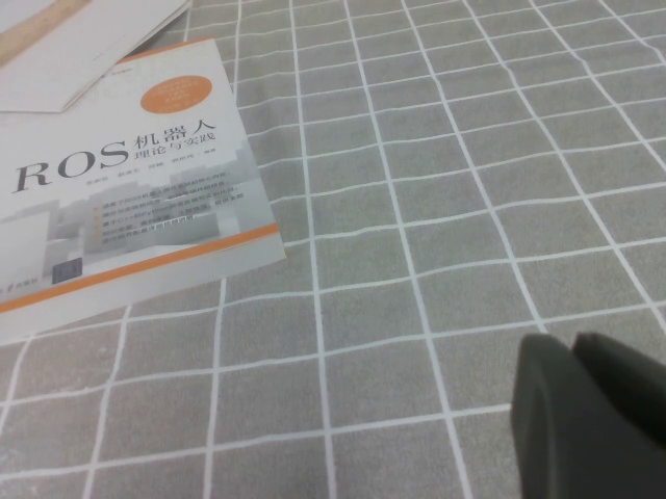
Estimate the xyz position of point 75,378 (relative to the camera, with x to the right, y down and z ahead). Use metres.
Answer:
(-0.112, 0.055, 0.284)

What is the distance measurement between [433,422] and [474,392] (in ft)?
0.068

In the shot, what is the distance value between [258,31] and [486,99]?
0.216 metres

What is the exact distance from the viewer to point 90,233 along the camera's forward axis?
1.103 feet

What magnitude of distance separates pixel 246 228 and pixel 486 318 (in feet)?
0.413

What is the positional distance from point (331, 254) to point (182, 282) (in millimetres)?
76

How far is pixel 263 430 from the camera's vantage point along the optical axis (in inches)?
9.74

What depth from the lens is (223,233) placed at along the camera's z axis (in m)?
0.318

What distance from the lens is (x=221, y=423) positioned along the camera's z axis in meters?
0.253

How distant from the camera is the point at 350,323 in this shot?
0.916 ft

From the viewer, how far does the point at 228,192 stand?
0.342 meters

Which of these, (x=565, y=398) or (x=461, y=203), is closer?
(x=565, y=398)

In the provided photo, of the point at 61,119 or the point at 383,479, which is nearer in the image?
the point at 383,479

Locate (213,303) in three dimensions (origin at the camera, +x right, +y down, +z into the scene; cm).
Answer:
(-5.3, 2.2, 30.3)

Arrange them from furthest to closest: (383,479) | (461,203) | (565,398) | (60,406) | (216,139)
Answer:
(216,139) → (461,203) → (60,406) → (383,479) → (565,398)

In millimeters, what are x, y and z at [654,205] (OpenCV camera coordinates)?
(157, -25, 302)

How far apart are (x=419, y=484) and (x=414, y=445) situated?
1.5 centimetres

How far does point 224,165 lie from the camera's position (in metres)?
0.360

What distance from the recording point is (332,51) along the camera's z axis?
47.3cm

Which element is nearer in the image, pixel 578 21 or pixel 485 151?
pixel 485 151

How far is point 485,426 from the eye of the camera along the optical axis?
0.233 meters

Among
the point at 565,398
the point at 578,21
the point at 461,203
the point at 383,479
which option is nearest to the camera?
the point at 565,398

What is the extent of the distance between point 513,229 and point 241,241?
0.437ft
